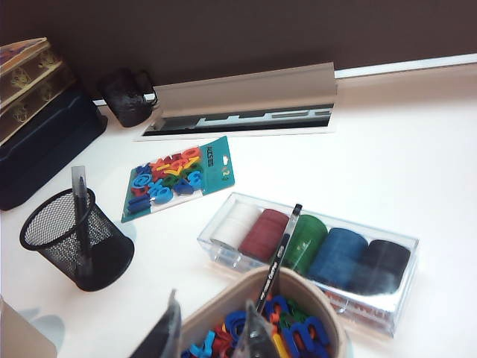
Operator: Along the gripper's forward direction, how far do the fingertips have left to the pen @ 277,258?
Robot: 6.2 inches.
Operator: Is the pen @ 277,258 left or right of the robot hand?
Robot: Right.
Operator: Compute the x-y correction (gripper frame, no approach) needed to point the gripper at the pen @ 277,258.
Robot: 1.4 inches right / 5.4 inches down.
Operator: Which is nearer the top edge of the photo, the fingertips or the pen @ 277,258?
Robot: The pen @ 277,258.
